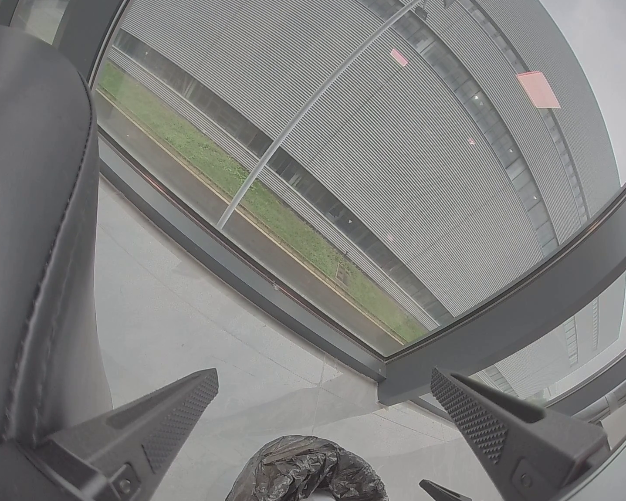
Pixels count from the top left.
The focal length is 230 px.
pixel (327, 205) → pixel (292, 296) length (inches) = 12
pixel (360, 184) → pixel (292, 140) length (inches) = 7
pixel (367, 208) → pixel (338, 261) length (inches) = 6
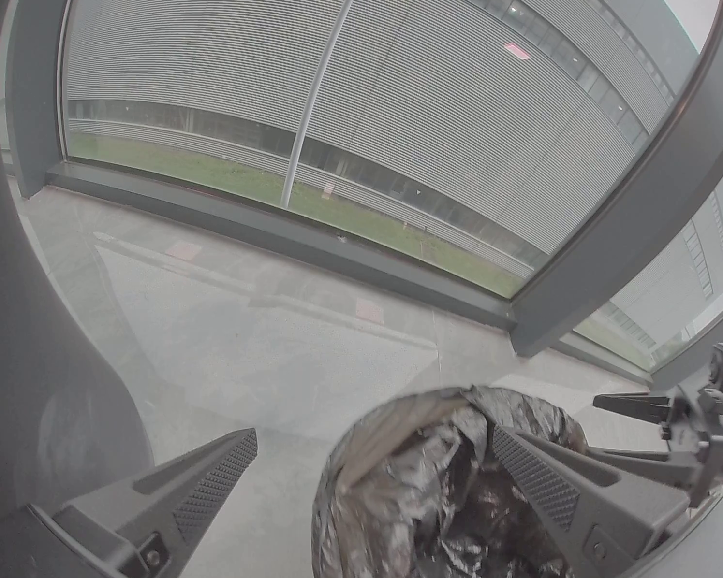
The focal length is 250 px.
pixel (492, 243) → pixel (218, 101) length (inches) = 26
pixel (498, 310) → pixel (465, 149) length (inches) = 16
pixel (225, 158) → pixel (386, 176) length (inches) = 13
